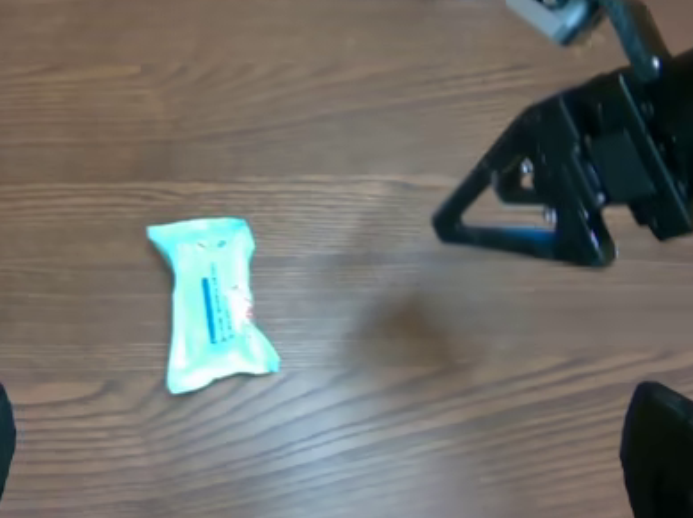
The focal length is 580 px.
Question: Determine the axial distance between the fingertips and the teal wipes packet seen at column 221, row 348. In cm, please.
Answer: 24.7 cm

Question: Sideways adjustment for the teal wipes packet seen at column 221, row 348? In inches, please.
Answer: 2.4 in left

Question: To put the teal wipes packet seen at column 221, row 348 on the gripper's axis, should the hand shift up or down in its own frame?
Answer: down

